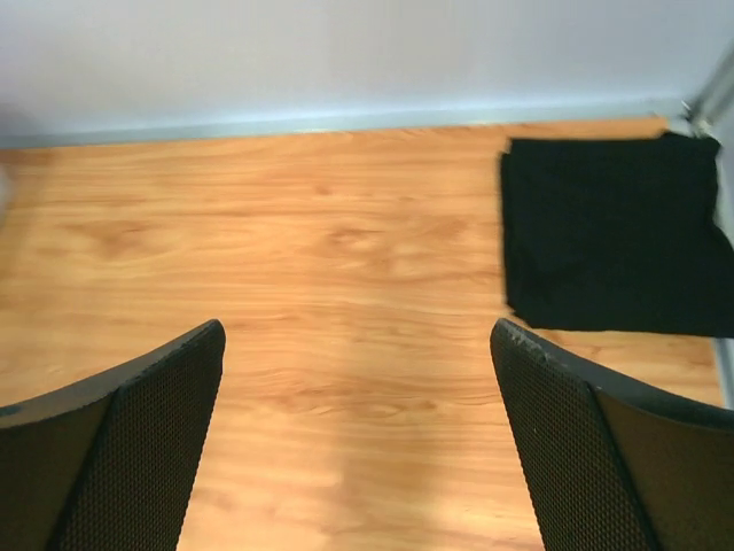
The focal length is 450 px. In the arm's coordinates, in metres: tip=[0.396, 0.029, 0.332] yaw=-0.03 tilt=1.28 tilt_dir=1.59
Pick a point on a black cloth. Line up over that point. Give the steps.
Black cloth: pixel (615, 246)
Where the gripper would land: (418, 422)
Gap right in the picture ≈ 0.214 m
Gap up in the picture ≈ 0.168 m
Picture right, in the arm's axes = (cos(yaw), sin(yaw)) = (cos(-0.03), sin(-0.03)) = (1.000, -0.030)
Picture up, in the arm's axes = (-sin(yaw), cos(yaw)) = (0.030, 1.000)
Move = gap right · picture right + gap up · picture up = 0.214 · (1.000, -0.030) + 0.168 · (0.030, 1.000) = (0.219, 0.162) m
New position = tip + move = (0.396, 0.029) + (0.219, 0.162) = (0.615, 0.191) m
Length of the move = √(0.219² + 0.162²) = 0.272 m
Lined up to begin with (within 0.02 m)? 0.272 ≥ 0.02, so no
